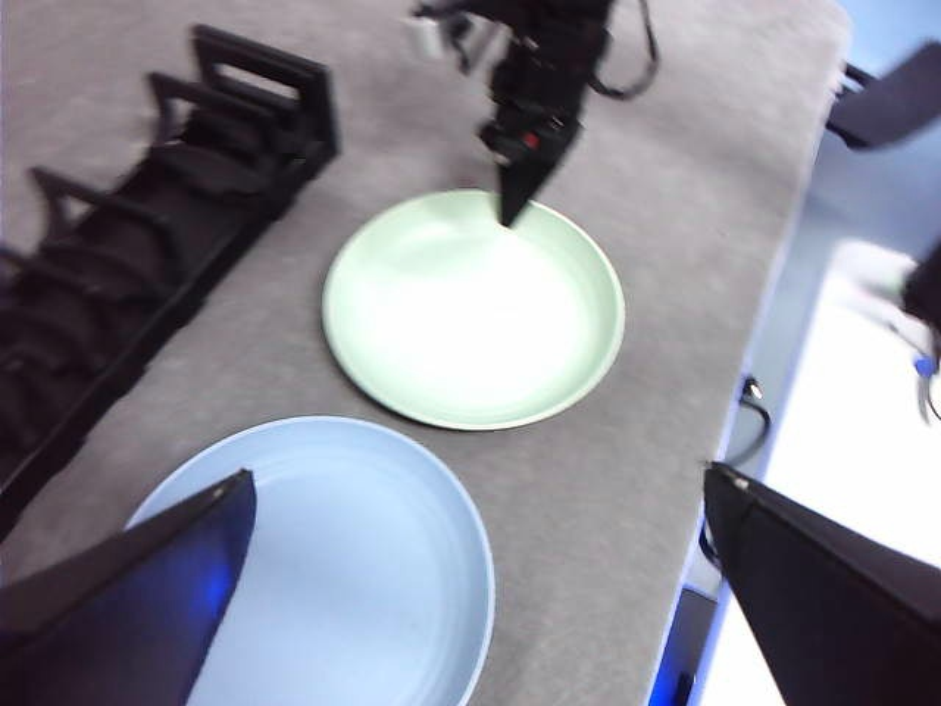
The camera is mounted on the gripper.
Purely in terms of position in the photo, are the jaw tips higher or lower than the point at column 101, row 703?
In the photo, the jaw tips appear higher than the point at column 101, row 703.
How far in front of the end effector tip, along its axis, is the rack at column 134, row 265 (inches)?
The rack at column 134, row 265: 12.9 in.
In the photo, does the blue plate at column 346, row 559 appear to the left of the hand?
Yes
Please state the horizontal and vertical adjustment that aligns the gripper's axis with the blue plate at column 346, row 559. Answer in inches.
The sideways and vertical offset from the gripper's axis to the blue plate at column 346, row 559 is 3.0 in to the left and 6.5 in down.
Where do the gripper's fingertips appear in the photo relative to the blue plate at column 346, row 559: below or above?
In the photo, the gripper's fingertips are above the blue plate at column 346, row 559.
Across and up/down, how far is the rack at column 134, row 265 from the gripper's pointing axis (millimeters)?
The in-plane displacement from the gripper axis to the rack at column 134, row 265 amounts to 233 mm to the left and 30 mm down.
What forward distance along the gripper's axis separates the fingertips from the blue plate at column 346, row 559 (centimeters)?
19.4 cm or so.
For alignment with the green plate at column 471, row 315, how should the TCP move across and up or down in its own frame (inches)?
The in-plane displacement from the gripper axis to the green plate at column 471, row 315 amounts to 0.3 in to the left and 2.7 in down.
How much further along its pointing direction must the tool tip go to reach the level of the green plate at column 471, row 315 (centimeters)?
33.5 cm forward.
